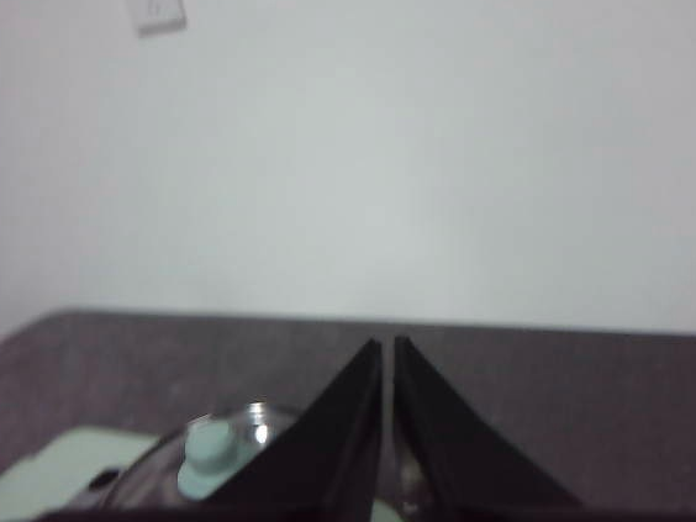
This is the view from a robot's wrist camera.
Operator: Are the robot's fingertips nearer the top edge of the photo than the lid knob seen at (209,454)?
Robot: Yes.
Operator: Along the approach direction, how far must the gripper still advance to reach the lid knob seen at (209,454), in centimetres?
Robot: 16 cm.
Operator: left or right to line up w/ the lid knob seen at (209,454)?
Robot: Left.
